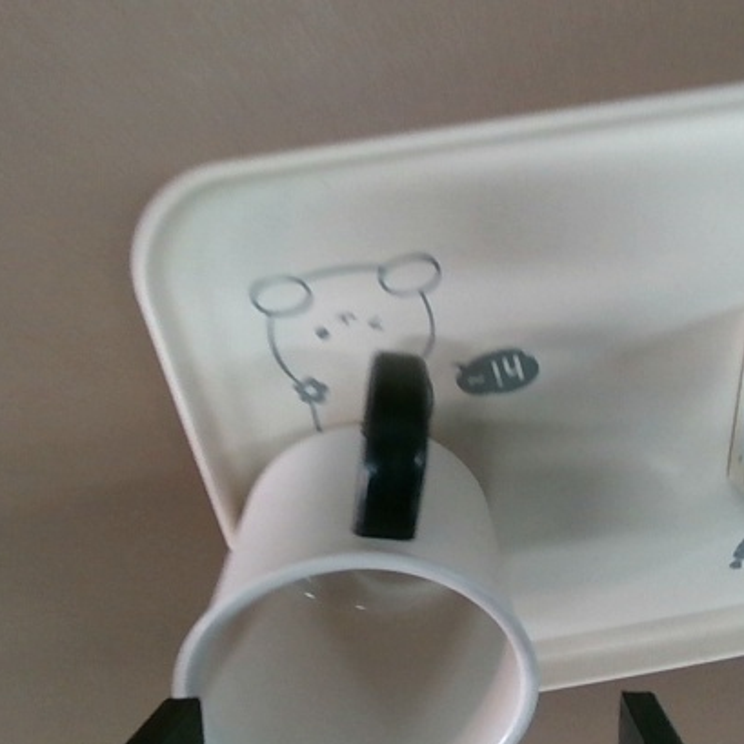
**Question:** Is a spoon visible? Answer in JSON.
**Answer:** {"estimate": false}

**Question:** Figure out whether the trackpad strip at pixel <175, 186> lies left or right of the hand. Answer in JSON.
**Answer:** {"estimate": null}

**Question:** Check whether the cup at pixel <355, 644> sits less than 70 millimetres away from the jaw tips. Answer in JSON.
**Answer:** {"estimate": false}

